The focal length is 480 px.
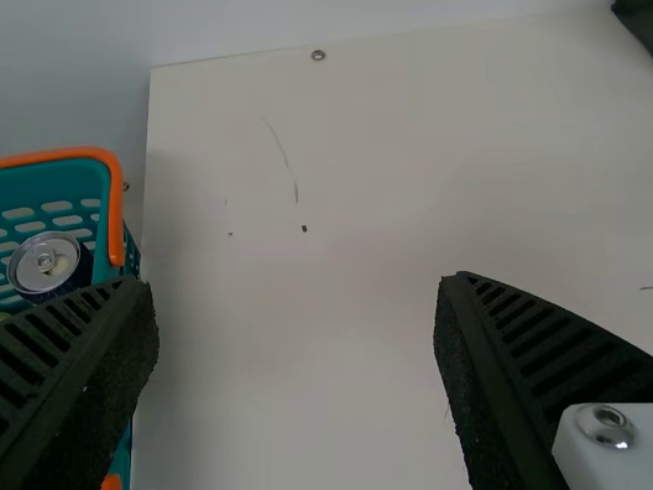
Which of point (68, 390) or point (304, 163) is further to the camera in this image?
point (304, 163)

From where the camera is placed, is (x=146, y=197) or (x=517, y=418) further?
(x=146, y=197)

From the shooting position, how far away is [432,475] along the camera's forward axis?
286mm

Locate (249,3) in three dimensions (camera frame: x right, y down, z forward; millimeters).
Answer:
(-73, -227, 451)

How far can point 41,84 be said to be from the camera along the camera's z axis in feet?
1.599

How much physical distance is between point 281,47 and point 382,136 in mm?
160

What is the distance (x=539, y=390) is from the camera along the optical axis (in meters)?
0.082

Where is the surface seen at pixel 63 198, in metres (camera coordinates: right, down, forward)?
(-0.222, -0.039, 0.405)

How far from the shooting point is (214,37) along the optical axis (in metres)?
0.474

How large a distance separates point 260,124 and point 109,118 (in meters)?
0.206

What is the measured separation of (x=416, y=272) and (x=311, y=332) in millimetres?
89

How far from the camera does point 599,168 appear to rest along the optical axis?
0.396m

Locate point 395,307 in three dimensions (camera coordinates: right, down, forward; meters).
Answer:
(0.049, 0.044, 0.342)

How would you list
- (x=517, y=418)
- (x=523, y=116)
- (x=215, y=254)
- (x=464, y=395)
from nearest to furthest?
(x=517, y=418)
(x=464, y=395)
(x=215, y=254)
(x=523, y=116)

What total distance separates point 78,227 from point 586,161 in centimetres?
44.4

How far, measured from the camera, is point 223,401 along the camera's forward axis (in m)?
0.315

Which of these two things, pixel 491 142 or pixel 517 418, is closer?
pixel 517 418

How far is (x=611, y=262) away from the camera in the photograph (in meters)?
0.352

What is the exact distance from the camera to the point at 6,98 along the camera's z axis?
0.493 meters

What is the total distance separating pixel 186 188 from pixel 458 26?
0.326 m

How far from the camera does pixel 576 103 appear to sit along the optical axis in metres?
0.436

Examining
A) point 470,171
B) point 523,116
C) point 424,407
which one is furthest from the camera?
point 523,116

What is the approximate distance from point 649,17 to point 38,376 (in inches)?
22.59
